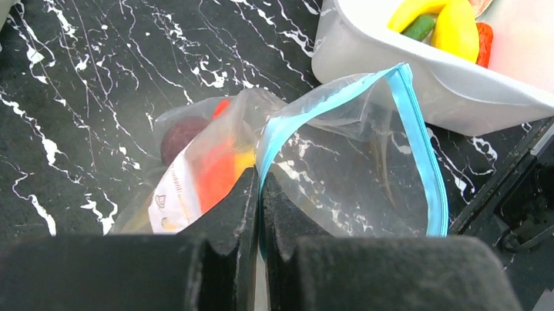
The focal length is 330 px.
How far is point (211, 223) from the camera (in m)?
0.09
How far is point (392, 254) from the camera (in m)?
0.03
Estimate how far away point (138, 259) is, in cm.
3.3
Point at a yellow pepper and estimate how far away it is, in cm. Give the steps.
Location: (454, 36)
Opposite edges: (436, 19), (477, 33)
Size in the image = √((477 − 436)² + (33 − 19)²) = 43 px
Real size ≈ 5.7 cm
Distance from the camera = focal length × real size ÷ size in the image = 330 × 5.7 ÷ 43 = 43.7 cm
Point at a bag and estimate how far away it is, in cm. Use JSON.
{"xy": [377, 172], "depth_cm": 40.3}
